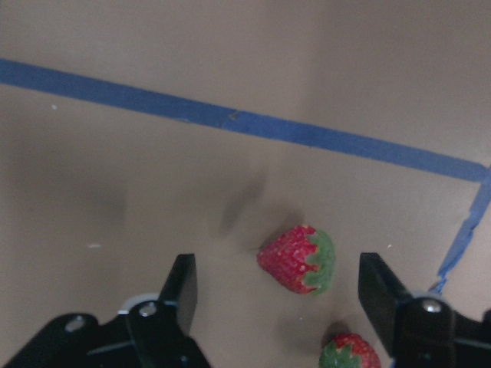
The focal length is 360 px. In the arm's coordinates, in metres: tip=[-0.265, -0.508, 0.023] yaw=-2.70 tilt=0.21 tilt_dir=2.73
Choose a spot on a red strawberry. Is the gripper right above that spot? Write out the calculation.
Red strawberry: at (299, 258)
Where the gripper would land: (275, 262)
Gap right in the picture ≈ 0.011 m
Gap up in the picture ≈ 0.004 m
Picture right, in the arm's axes = (cos(yaw), sin(yaw)) = (cos(-2.70), sin(-2.70)) = (-0.904, -0.427)
Picture up, in the arm's axes = (-sin(yaw), cos(yaw)) = (0.427, -0.904)
Move = gap right * picture right + gap up * picture up = 0.011 * (-0.904, -0.427) + 0.004 * (0.427, -0.904) = (-0.008, -0.008) m
Target = tip + move = (-0.265, -0.508) + (-0.008, -0.008) = (-0.273, -0.516) m
Length of the move = sqrt((-0.008)^2 + (-0.008)^2) = 0.011 m
Lined up (within 0.02 m)? 0.011 < 0.02, so yes
